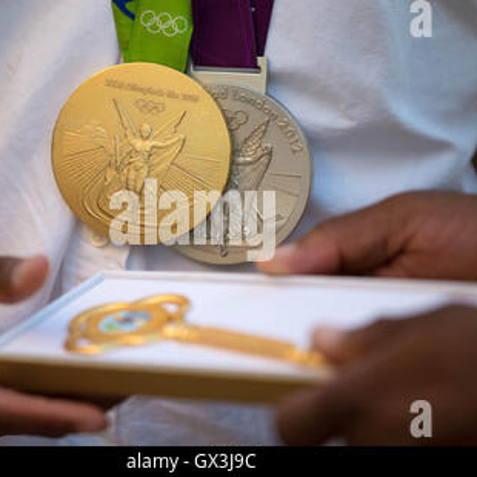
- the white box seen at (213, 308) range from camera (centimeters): 41.1
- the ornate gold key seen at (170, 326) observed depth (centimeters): 38.9
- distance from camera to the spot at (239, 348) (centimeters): 36.7
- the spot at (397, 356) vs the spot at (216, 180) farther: spot at (216, 180)
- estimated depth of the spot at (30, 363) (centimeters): 37.5
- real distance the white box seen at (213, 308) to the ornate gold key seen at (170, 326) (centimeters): 2.9
